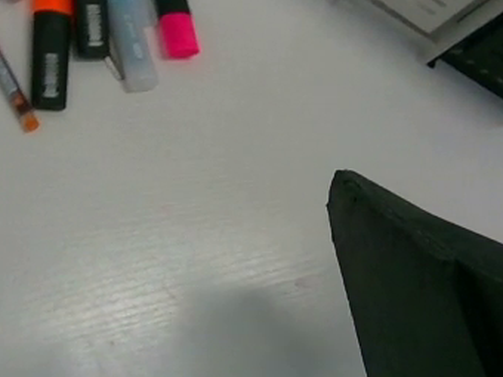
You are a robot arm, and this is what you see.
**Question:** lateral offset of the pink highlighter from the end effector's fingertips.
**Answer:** For the pink highlighter: 0.007 m right.

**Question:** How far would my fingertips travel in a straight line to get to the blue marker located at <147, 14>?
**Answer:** Roughly 0.319 m.

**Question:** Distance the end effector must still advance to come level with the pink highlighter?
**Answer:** 0.252 m forward.

